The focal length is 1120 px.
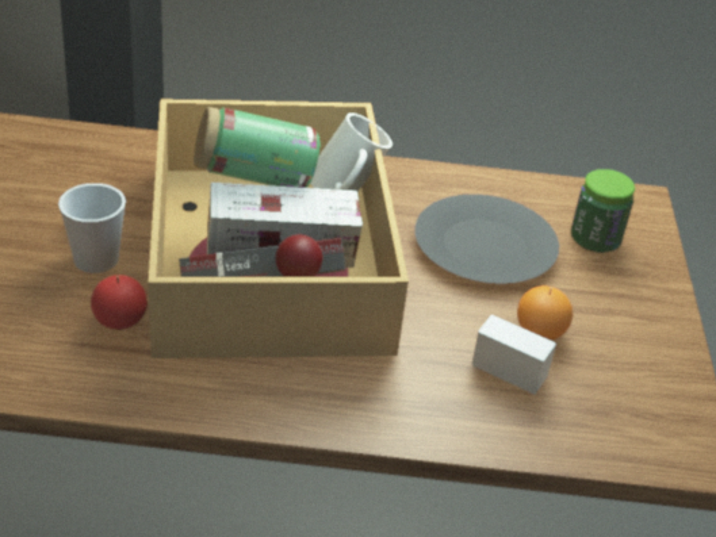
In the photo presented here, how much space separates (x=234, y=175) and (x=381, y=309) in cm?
27.4

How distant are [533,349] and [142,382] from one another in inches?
18.22

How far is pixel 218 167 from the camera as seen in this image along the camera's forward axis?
56.41 inches

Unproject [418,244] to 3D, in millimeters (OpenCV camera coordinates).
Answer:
(84, -33, 1542)

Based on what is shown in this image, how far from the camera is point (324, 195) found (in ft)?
4.811

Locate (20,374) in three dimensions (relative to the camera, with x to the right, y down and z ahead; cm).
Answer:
(-39.3, 12.3, 131.5)

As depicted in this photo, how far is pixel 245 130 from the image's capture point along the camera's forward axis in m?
1.425

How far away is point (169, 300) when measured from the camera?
4.260 ft

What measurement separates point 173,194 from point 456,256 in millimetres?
414

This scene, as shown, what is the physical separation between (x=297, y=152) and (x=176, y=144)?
0.853 feet

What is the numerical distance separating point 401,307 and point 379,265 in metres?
0.155

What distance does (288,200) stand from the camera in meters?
1.446

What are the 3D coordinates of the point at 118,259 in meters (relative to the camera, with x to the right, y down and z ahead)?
(-0.317, -0.013, 1.486)

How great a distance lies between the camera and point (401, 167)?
171.8cm

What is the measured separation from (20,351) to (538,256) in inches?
27.33

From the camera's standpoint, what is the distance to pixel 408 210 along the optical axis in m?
1.632

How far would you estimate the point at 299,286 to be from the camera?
4.279 feet

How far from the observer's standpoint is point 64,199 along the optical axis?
4.699 feet
